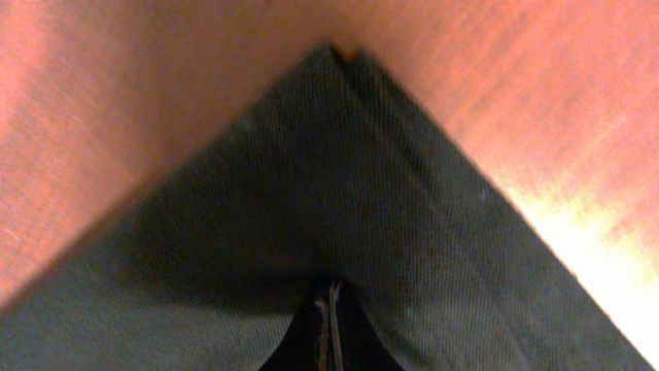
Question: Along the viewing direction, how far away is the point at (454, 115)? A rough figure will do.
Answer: Somewhere near 8 centimeters.

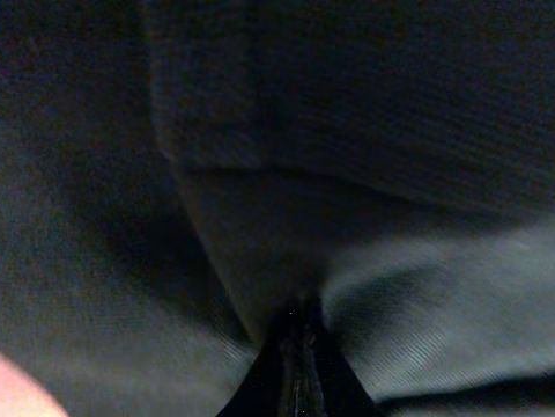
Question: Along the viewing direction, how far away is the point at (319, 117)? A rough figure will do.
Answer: Somewhere near 8 centimeters.

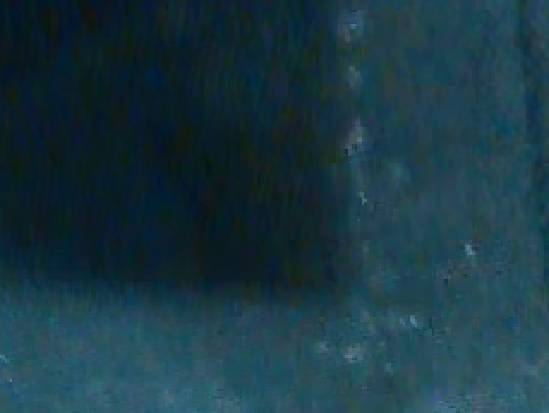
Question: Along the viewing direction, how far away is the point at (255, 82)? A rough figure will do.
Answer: Somewhere near 8 centimeters.

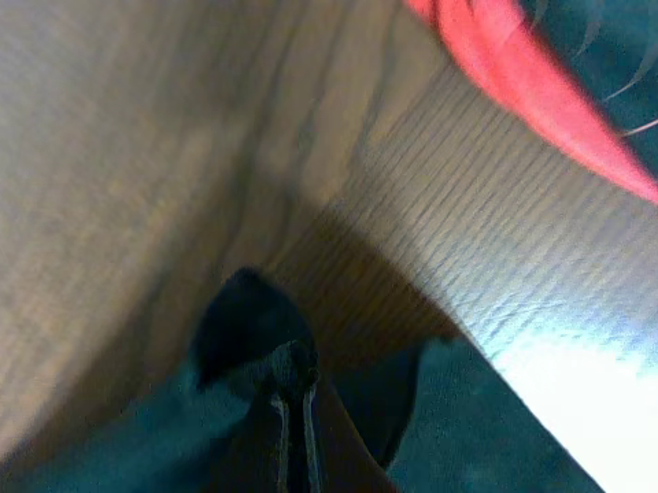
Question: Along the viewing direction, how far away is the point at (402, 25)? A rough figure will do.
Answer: Somewhere near 17 centimeters.

